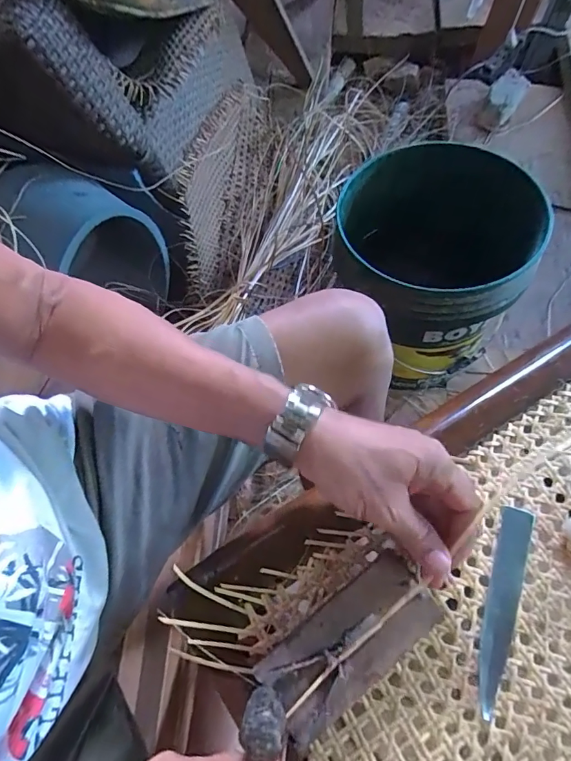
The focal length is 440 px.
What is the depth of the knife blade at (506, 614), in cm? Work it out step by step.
Edges: (519, 509), (481, 716)
True span ~ 15.5 cm
Apparent span = sqrt((519 - 481)**2 + (716 - 509)**2) = 210 px
Depth = focal length * true span / apparent span = 440 * 15.5 / 210 = 32.5 cm
